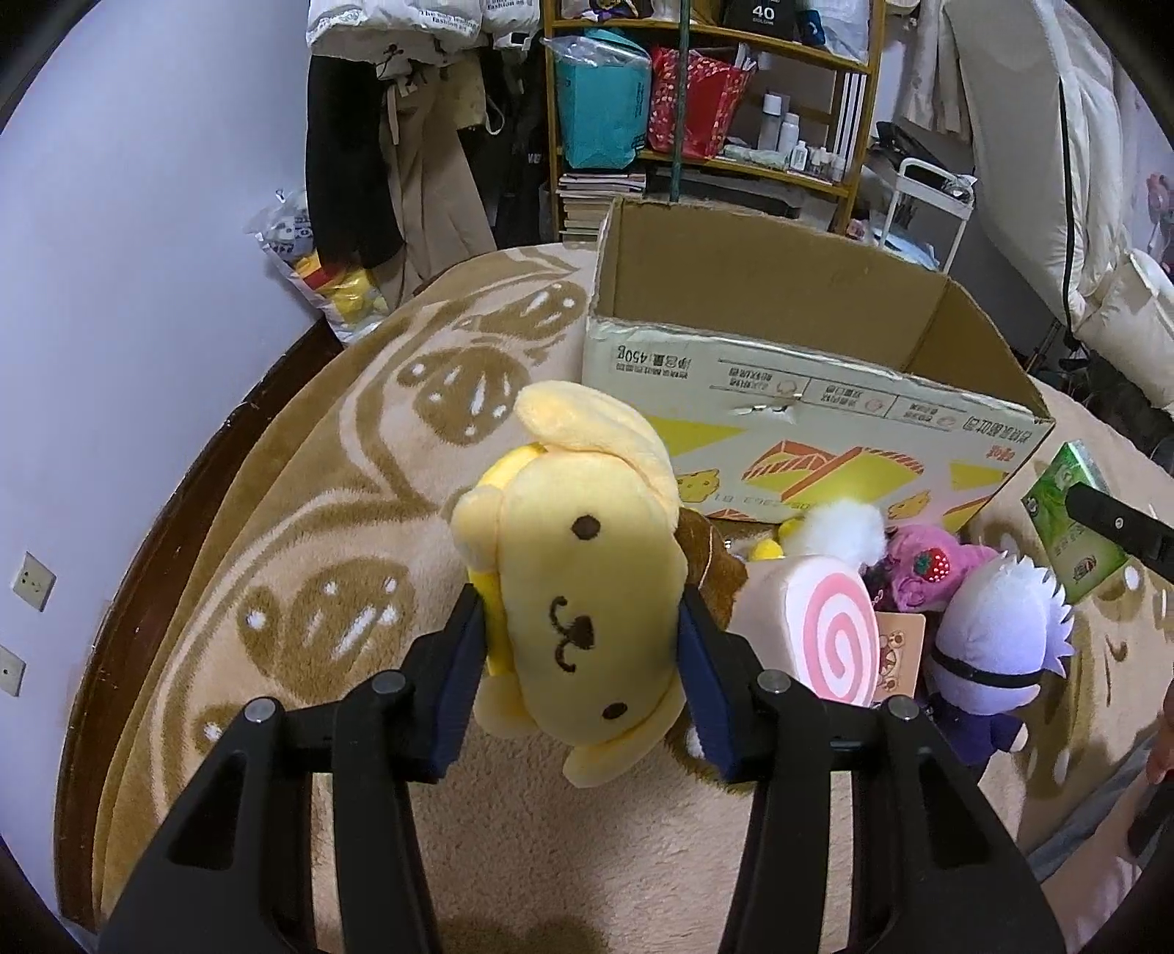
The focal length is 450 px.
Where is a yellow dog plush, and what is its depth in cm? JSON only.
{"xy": [569, 548], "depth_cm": 10.1}
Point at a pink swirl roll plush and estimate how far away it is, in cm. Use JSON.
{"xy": [805, 614], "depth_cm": 13.7}
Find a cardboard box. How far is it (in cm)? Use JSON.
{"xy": [797, 365], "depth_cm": 14.4}
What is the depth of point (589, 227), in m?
0.946
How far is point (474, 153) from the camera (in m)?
0.820
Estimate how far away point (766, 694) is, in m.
0.071
